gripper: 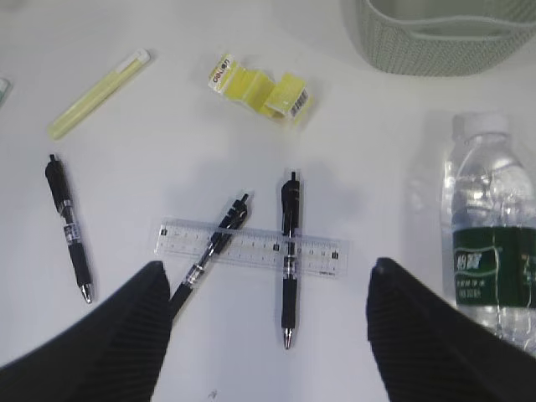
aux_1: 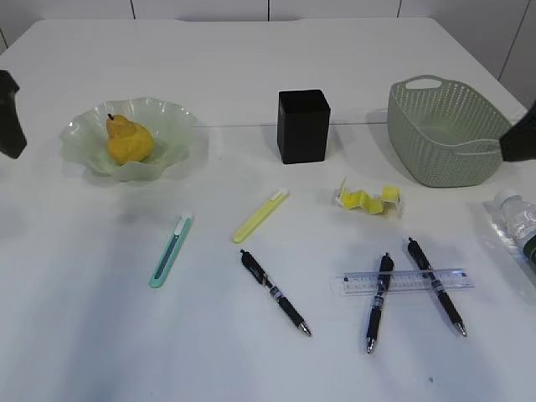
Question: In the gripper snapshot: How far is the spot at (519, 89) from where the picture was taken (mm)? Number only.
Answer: 378

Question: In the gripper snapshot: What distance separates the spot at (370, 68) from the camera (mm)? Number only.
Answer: 398

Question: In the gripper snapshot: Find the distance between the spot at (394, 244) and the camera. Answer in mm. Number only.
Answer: 353

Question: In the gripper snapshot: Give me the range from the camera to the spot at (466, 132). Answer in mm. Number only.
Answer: 344

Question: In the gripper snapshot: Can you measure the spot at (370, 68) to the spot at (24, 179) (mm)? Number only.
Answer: 352

